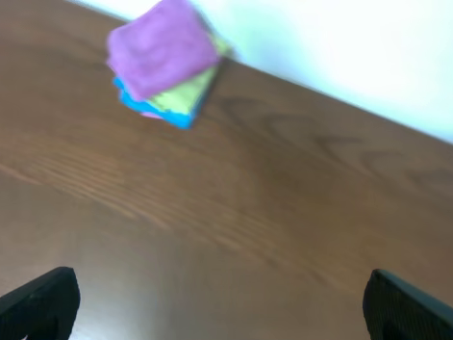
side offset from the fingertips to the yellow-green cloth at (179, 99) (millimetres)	left by 65
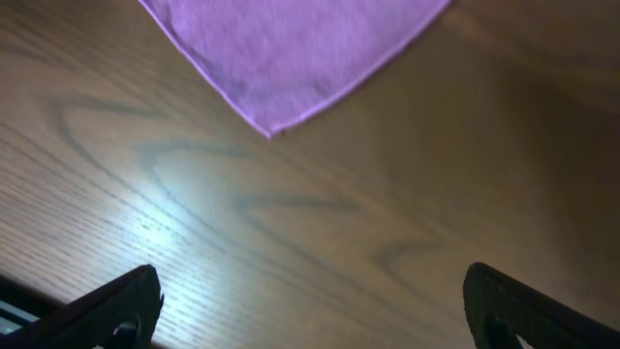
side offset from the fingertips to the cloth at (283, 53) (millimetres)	left by 23
